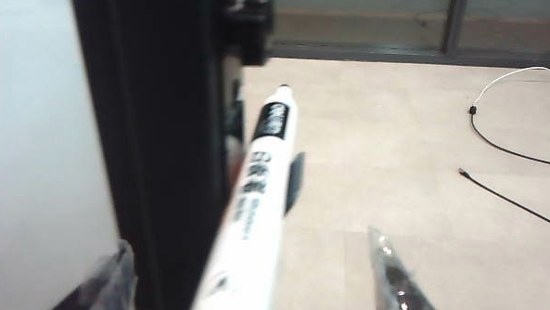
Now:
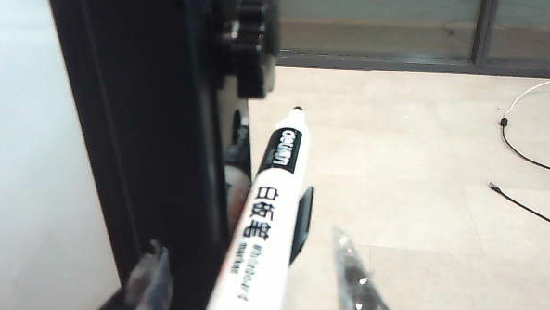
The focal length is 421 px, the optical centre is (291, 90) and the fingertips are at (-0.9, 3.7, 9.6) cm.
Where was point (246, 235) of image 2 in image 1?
[245, 191]
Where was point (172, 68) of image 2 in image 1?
[184, 35]
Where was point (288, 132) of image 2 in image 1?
[278, 105]
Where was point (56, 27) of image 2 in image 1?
[75, 12]
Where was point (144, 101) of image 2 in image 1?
[157, 68]
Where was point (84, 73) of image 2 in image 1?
[101, 50]
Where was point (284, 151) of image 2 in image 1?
[275, 121]
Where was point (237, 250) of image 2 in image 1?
[237, 203]
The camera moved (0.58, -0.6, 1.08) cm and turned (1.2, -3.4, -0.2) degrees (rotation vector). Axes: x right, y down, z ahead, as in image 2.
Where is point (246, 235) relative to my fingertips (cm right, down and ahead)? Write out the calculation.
In image 1: (245, 191)
Lens distortion: small
Without the rotation = (245, 191) rotated by (-1.2, 3.4, 0.2) degrees = (270, 200)
Shift in y = 200 − 235 = -35 px
Pixels from centre = 200 − 90 = 110 px
Depth = (focal length × move down − pixels from centre × move ahead) / shift = (421 × (-0.6) − 110 × 1.08) / (-35) = (-252.6 − 118.8) / (-35) = -371.4 / (-35) = 10.6 cm
Right of the camera = (x − centre x) × depth / focal length = (246 − 291) × 10.6 / 421 = -1.1 cm
Down from the camera = (y − centre y) × depth / focal length = (235 − 90) × 10.6 / 421 = 3.7 cm
Offset = (right, down, depth) − fingertips = (-1.1, 3.7, 10.6) − (-0.9, 3.7, 9.6) = (-0.2, 0.0, 1.0) cm
Is that point where the fingertips would close? maybe
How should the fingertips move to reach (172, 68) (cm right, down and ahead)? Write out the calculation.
In image 1: (184, 35)
Lens distortion: small
Without the rotation = (184, 35) rotated by (-1.2, 3.4, 0.2) degrees = (211, 44)
Shift in x = 211 − 172 = 39 px
Pixels from centre = 211 − 291 = -80 px
Depth = (focal length × move right − pixels from centre × move ahead) / shift = (421 × 0.58 − (-80) × 1.08) / 39 = (244.18 − (-86.4)) / 39 = 330.58 / 39 = 8.5 cm
Right of the camera = (x − centre x) × depth / focal length = (172 − 291) × 8.5 / 421 = -2.4 cm
Down from the camera = (y − centre y) × depth / focal length = (68 − 90) × 8.5 / 421 = -0.4 cm
Offset = (right, down, depth) − fingertips = (-2.4, -0.4, 8.5) − (-0.9, 3.7, 9.6) = (-1.5, -4.1, -1.1) cm
Is that point where the fingertips would close? no
